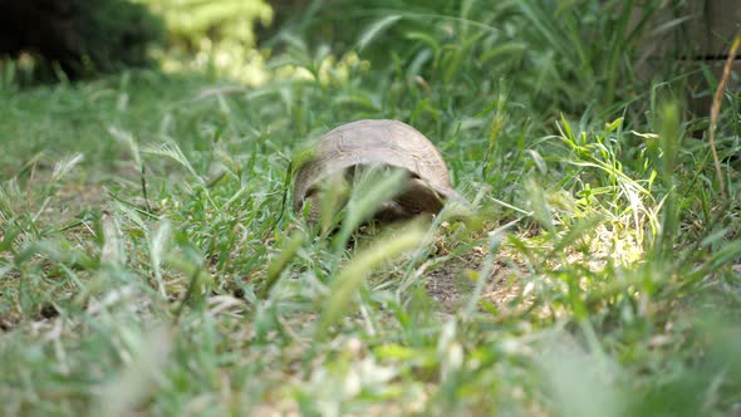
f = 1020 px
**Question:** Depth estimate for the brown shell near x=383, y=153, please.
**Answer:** 99.5 cm

